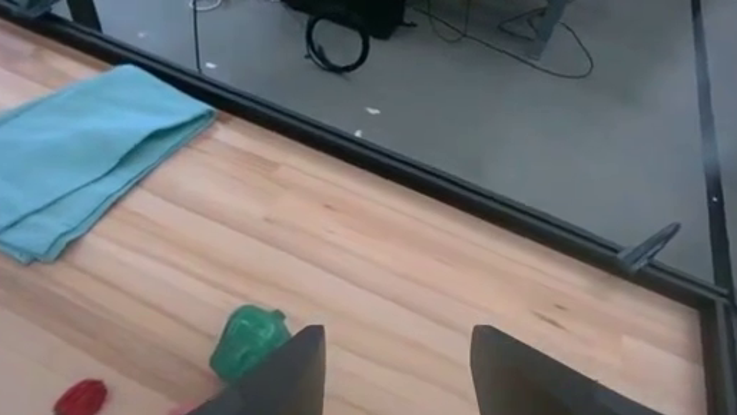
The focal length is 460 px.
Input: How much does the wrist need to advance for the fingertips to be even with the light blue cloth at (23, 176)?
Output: 11.2 inches
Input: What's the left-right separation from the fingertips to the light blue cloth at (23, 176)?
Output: 11.5 inches to the left
